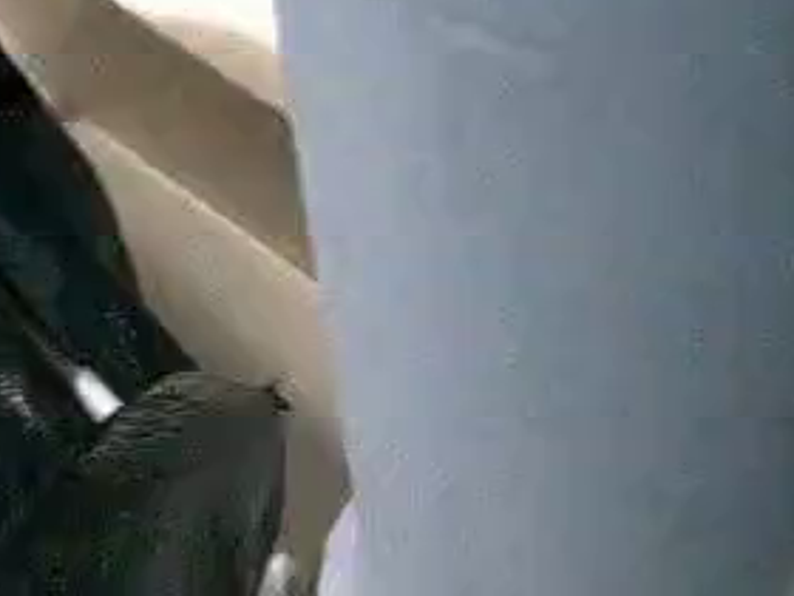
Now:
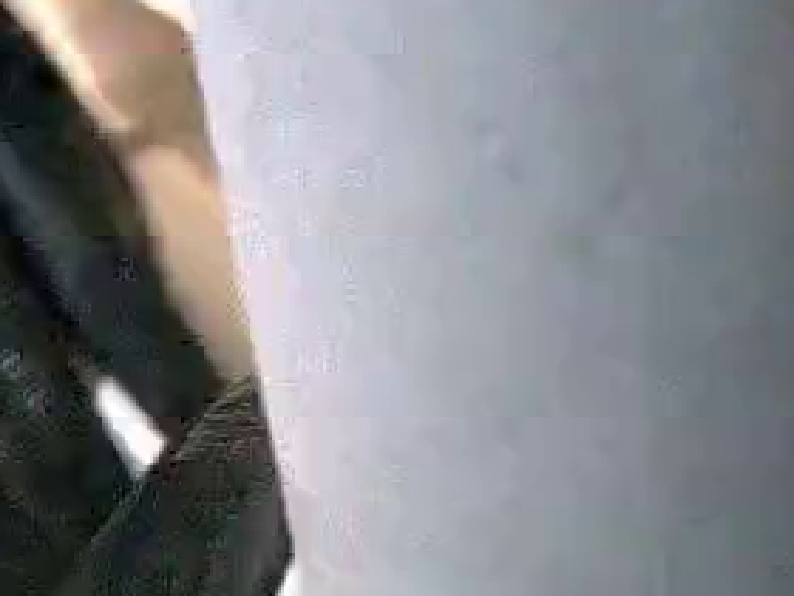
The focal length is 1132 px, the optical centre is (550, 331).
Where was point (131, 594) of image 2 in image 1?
on the gripper
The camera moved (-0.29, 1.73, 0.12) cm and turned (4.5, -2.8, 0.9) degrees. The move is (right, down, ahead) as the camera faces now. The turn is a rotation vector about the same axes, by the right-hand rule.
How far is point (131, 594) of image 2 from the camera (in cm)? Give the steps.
Match in image 1: it moves with the camera, so can't triangulate
Depth ≈ 7.5 cm
